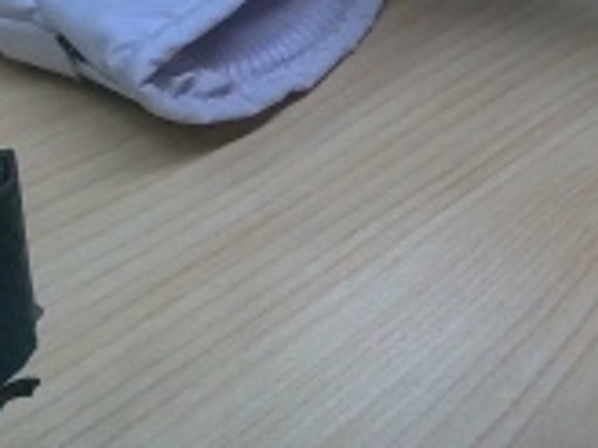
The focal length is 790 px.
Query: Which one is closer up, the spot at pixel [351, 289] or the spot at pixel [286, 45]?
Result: the spot at pixel [351, 289]
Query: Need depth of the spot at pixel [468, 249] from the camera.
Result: approximately 174 mm
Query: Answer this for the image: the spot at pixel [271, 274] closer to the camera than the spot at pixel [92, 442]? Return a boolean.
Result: false
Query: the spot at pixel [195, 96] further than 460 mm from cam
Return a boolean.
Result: false
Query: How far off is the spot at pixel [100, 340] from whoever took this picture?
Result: approximately 162 mm
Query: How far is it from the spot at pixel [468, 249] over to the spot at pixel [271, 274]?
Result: approximately 43 mm
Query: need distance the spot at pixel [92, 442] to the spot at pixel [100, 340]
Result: approximately 23 mm
